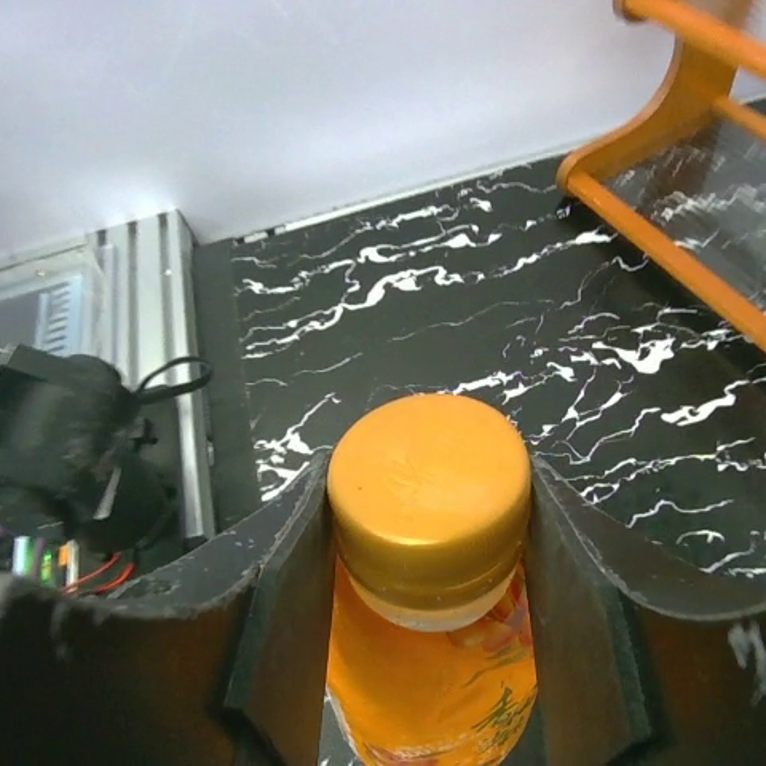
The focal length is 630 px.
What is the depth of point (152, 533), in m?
0.40
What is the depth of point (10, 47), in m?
0.45
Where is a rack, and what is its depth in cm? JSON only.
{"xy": [715, 47], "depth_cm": 38.8}
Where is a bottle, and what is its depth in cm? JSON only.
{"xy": [431, 677], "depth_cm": 13.0}
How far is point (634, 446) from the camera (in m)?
0.41
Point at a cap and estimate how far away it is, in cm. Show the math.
Location: (428, 474)
Endpoints: (430, 394), (430, 608)
Span in pixels = 608 − 394 = 214 px
Physical span ≈ 4.1 cm
Depth = focal length × physical span ÷ span in pixels = 630 × 4.1 ÷ 214 = 12.1 cm
